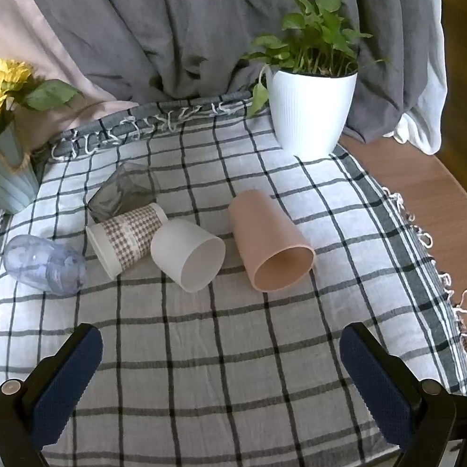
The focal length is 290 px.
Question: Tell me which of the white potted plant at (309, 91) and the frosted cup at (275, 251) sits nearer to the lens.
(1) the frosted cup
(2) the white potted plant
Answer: (1) the frosted cup

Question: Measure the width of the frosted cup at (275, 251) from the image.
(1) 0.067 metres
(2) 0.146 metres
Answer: (1) 0.067 metres

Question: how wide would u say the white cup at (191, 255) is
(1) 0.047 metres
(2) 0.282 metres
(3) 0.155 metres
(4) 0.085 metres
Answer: (4) 0.085 metres

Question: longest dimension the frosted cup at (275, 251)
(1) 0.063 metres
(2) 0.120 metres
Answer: (2) 0.120 metres

